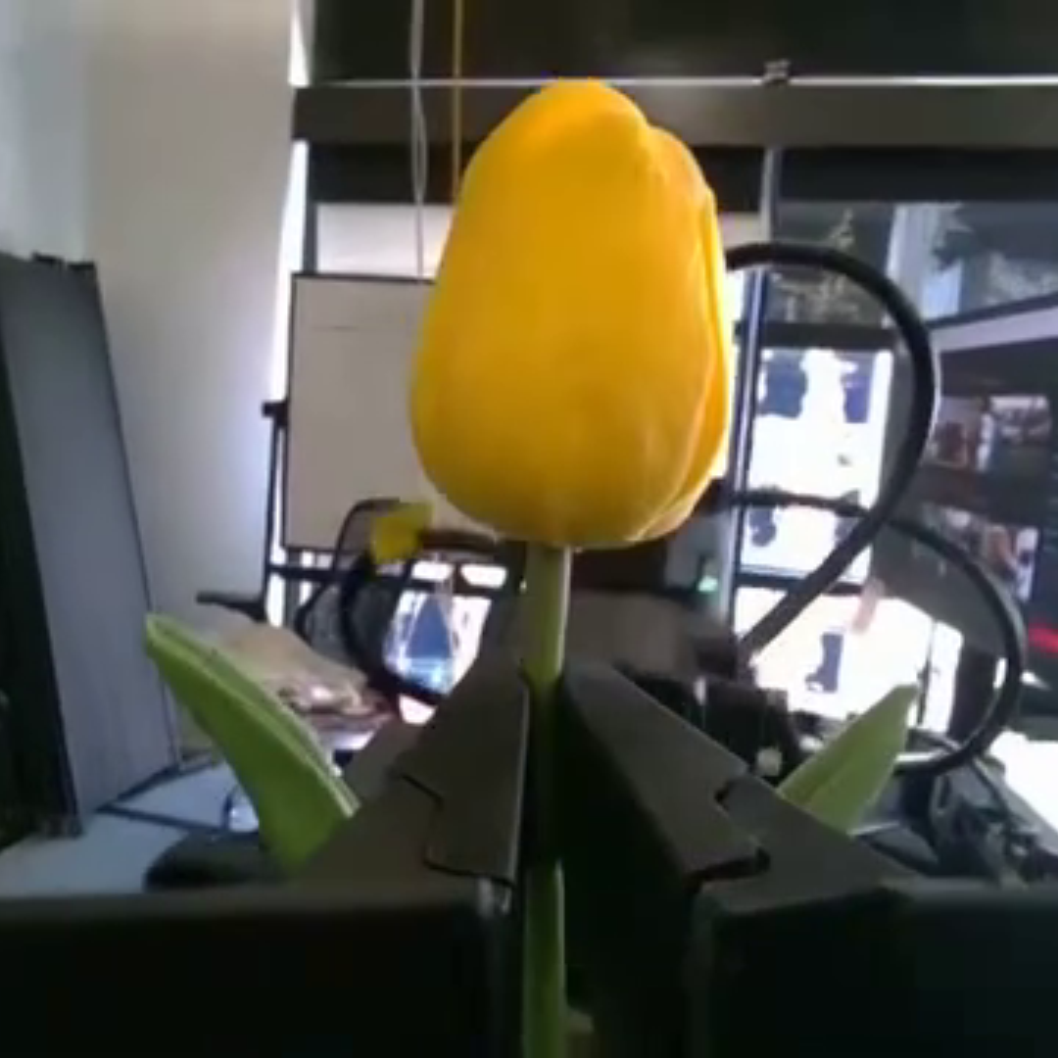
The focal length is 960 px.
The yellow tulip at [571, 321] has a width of 3.1 centimeters.
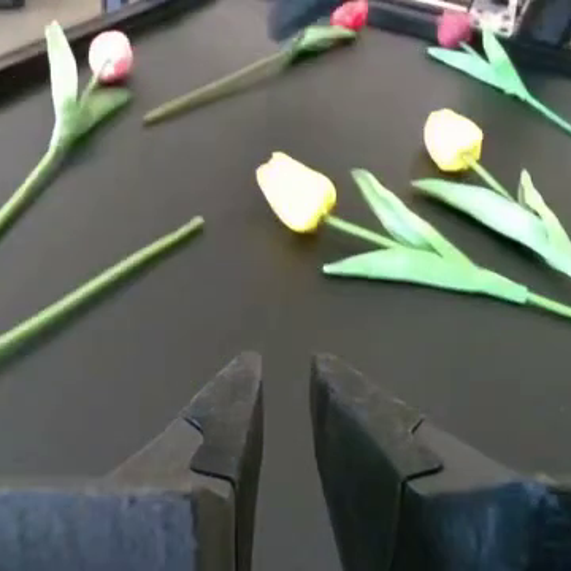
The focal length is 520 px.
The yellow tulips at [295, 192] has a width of 3.0 centimeters.
